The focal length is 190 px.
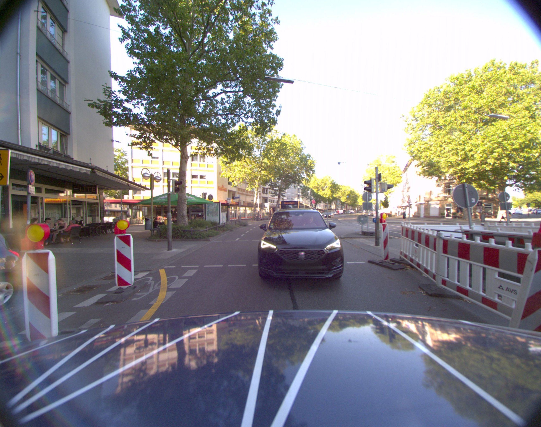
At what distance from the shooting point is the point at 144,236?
13.5m

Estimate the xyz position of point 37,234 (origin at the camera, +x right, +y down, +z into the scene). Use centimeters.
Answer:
(-997, 80, 808)

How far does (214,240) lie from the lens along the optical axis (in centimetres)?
1099

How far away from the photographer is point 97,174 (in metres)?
9.29

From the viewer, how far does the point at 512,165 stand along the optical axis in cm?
2720

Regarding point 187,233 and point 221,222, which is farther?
point 221,222

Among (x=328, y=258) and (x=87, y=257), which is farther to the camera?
(x=87, y=257)

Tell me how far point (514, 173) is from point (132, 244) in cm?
5055

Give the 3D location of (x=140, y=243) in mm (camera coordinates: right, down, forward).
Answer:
(-7150, 1509, 10351)

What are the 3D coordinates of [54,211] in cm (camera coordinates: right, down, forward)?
(-4310, -91, 3766)

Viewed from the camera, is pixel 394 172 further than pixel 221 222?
Yes

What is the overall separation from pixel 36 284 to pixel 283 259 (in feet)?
10.2

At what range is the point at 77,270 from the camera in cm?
568

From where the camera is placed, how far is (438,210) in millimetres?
40123

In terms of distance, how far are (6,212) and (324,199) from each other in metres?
71.0

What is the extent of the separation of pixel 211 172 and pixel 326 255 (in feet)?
104

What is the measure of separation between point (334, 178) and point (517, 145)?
5335 cm

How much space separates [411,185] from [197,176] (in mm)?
56496

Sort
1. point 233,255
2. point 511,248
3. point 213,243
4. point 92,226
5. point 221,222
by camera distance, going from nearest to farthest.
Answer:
point 511,248 < point 233,255 < point 213,243 < point 92,226 < point 221,222

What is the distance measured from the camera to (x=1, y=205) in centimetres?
785

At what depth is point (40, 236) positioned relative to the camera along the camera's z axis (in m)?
8.22

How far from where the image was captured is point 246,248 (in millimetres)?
8712

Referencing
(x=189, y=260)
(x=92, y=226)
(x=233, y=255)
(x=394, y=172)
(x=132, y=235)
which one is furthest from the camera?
(x=394, y=172)
